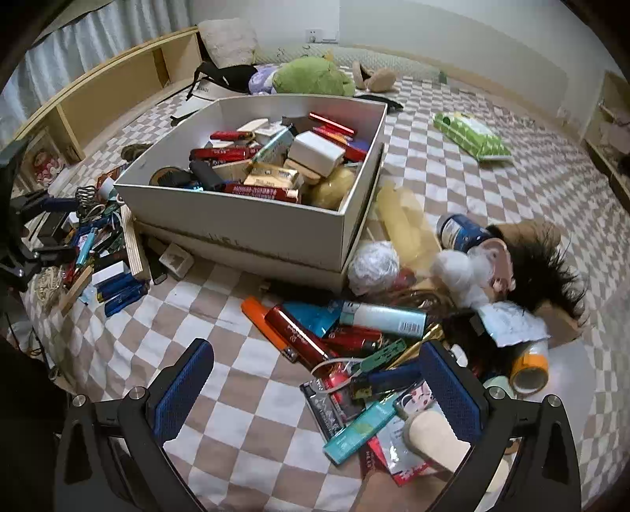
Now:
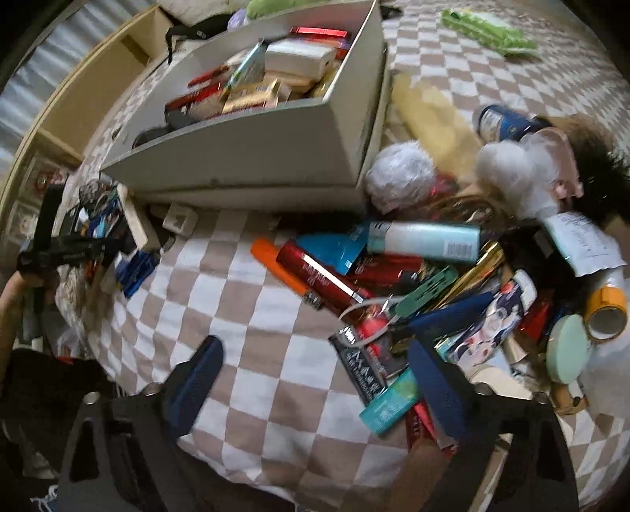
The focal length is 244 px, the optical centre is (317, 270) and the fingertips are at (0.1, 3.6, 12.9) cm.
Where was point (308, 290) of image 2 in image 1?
[287, 346]
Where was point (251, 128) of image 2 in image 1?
[273, 213]
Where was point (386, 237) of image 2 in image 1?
[355, 313]
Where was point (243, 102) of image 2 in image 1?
[266, 181]
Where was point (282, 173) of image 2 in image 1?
[286, 251]
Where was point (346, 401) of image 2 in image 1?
[310, 437]
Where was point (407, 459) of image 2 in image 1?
[362, 487]
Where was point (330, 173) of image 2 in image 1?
[324, 261]
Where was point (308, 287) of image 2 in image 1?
[288, 343]
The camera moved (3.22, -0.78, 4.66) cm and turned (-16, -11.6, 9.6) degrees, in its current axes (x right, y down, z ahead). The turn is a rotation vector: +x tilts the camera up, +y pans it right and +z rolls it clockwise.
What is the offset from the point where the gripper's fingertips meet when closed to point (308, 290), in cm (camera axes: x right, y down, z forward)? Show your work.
Same point in image 1: (287, 346)
Lens distortion: small
With the camera's turn undone = (287, 346) rotated by (16, 11.6, -9.6) degrees = (344, 275)
Parallax in x = 344 - 308 = 36 px
Pixels from centre = 344 - 317 = 27 px
Depth = (focal length * move right - pixels from centre * move ahead) / parallax = (244 * 3.22 - 27 * 4.66) / 36 = (785.68 - 125.82) / 36 = 659.86 / 36 = 18.3 cm
Right of the camera = (x - centre x) * depth / focal length = (308 - 317) * 18.3 / 244 = -0.7 cm
Down from the camera = (y - centre y) * depth / focal length = (290 - 270) * 18.3 / 244 = 1.5 cm
Offset = (right, down, depth) - fingertips = (-0.7, 1.5, 18.3) - (0.1, 3.6, 12.9) = (-0.8, -2.1, 5.4) cm
Is that point where the fingertips would close? no
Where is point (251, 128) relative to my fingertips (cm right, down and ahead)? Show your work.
Same point in image 1: (273, 213)
Lens distortion: too large to triangulate
Depth by eye ~ 11.5 cm
Right of the camera ~ -3.7 cm
Down from the camera ~ -7.9 cm
Offset = (right, down, depth) - fingertips = (-3.7, -7.9, 11.5) - (0.1, 3.6, 12.9) = (-3.8, -11.5, -1.4) cm
Is that point where the fingertips would close? no
